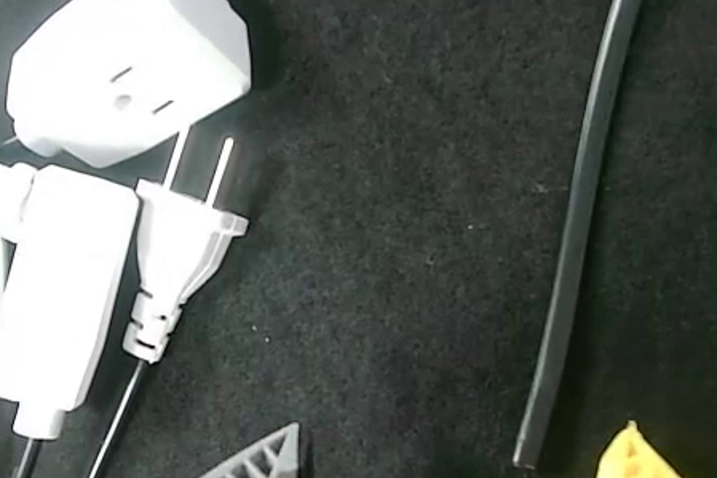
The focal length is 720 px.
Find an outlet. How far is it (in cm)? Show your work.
Position in the image: (128, 56)
Opposite edges: (15, 125), (228, 2)
Apparent span = √((228 − 15)² + (125 − 2)²) = 246 px
Physical span ≈ 5.7 cm
Depth = focal length × physical span / apparent span = 720 × 5.7 / 246 = 16.7 cm
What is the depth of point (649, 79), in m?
0.137
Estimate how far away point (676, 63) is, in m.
0.135
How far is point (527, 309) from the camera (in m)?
0.141
